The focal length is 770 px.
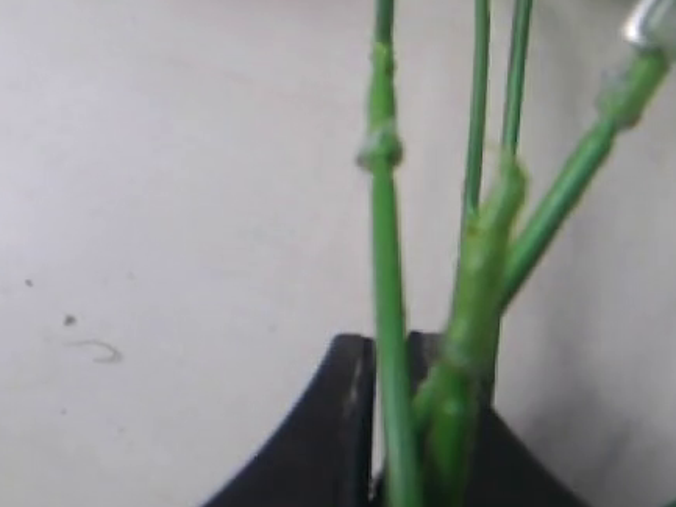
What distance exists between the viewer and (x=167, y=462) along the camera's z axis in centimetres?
16.5

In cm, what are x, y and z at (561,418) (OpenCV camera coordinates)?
(4.6, 3.4, 16.1)

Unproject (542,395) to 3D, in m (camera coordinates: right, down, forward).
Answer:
(0.043, 0.030, 0.161)

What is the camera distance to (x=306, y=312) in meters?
0.17

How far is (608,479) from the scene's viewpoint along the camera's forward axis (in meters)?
0.16

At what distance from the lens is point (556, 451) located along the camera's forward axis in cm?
16.1

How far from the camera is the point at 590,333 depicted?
16.2 cm

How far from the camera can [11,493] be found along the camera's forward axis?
16.4cm

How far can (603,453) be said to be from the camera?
0.527 feet

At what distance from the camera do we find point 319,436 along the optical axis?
0.288 ft

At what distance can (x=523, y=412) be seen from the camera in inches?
6.35
